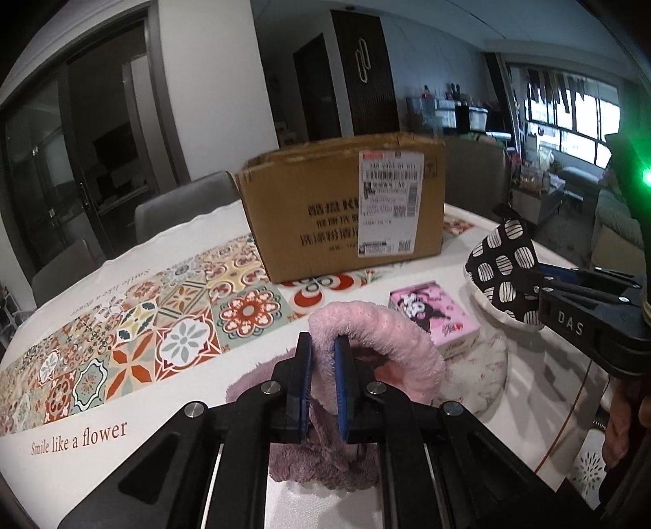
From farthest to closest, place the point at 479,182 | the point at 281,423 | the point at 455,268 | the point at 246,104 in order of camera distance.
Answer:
the point at 246,104
the point at 479,182
the point at 455,268
the point at 281,423

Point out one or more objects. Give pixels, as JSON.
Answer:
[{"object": "table", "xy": [171, 411]}]

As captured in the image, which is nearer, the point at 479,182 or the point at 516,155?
the point at 479,182

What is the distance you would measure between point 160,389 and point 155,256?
0.407m

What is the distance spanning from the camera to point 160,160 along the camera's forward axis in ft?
4.017

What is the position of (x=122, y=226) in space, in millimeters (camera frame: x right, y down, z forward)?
(-2746, -702, 2571)

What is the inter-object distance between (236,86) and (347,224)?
1.460 metres

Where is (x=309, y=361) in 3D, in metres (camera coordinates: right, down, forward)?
(-0.005, 0.034, 0.098)

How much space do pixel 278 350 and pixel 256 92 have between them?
1.563 meters

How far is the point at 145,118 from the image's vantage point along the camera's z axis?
1055mm

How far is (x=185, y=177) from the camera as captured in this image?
1257 mm

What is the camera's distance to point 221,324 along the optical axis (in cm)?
27.6

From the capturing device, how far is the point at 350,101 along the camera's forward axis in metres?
2.157

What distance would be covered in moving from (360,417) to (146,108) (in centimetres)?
183.1

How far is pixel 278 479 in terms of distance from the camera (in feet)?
0.374

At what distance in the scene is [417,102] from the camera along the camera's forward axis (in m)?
2.390

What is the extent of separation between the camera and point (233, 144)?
1.287 metres

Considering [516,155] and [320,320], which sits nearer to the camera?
[320,320]
